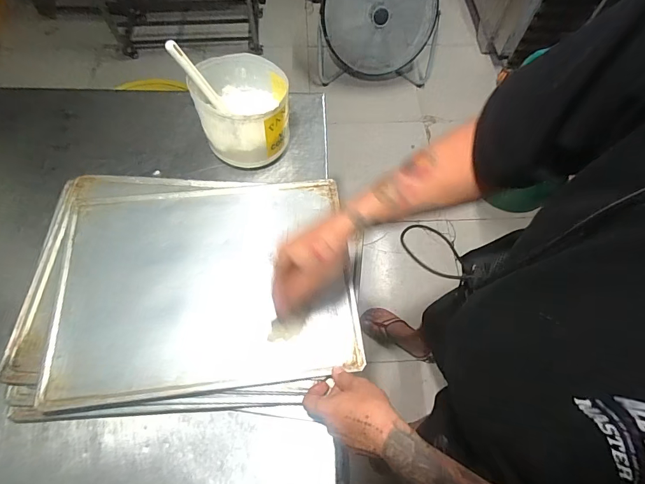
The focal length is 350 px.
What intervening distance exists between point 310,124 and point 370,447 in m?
0.618

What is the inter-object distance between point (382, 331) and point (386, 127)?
103.0 cm

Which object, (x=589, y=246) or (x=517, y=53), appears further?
(x=517, y=53)

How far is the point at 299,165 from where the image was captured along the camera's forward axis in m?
0.726

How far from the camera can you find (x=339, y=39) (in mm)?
1745

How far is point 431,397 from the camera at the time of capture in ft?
4.170

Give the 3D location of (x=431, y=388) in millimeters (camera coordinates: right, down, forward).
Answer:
(396, 532, 1284)

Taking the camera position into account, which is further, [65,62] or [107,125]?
[65,62]

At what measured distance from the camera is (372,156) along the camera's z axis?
1.692 metres

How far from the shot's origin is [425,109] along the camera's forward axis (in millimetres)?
1857

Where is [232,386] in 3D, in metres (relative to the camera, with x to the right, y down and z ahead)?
(-0.130, 0.207, 0.506)

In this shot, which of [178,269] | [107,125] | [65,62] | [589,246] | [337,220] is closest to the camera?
[589,246]

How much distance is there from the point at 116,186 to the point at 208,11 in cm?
191.7

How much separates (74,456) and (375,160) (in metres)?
1.507

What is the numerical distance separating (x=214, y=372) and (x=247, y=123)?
0.403 meters

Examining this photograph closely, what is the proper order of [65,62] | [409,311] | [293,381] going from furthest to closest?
[65,62] > [409,311] > [293,381]

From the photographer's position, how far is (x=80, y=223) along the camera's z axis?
1.946ft

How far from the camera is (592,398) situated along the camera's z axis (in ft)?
0.772

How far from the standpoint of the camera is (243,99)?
70.6 cm

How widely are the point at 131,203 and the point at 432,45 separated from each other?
194.4 centimetres

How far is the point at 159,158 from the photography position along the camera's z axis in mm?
727

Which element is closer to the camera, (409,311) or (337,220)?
(337,220)

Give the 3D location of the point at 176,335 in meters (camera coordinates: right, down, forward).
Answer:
(-0.222, 0.143, 0.538)
